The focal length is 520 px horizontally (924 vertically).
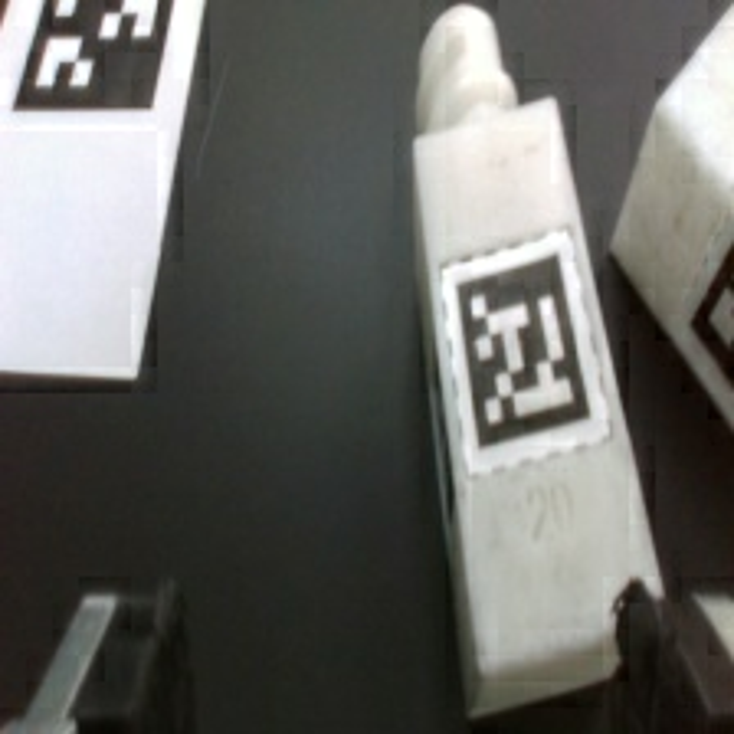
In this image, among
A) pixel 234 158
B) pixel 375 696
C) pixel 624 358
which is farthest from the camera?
pixel 234 158

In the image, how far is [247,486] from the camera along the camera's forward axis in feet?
0.408

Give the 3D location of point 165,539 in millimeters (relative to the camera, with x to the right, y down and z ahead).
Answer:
(-49, 24, 123)

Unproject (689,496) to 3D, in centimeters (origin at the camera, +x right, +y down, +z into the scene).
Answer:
(7.3, 1.7, 11.9)

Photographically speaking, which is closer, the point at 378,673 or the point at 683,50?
the point at 378,673

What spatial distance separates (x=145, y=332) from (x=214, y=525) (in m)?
0.039

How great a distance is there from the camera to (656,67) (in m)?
0.146

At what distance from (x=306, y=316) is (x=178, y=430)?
3.6 cm

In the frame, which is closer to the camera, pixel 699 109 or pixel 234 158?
pixel 699 109

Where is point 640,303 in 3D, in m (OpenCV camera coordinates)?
(0.069, -0.008, 0.133)

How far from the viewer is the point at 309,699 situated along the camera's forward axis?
0.362ft

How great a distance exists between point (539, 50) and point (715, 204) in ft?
0.192

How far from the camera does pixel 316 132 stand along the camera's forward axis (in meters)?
0.151

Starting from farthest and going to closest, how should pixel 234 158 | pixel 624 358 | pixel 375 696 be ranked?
pixel 234 158, pixel 624 358, pixel 375 696

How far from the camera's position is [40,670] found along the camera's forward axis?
119 mm

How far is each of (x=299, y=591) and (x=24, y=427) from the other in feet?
0.260

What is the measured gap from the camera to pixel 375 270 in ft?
0.450

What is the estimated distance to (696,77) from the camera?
0.369 ft

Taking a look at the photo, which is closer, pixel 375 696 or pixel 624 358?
pixel 375 696

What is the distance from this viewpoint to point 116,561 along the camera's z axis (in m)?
0.123

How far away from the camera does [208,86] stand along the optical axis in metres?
0.159

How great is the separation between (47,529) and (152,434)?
2.8 cm

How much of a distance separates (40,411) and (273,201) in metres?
0.068
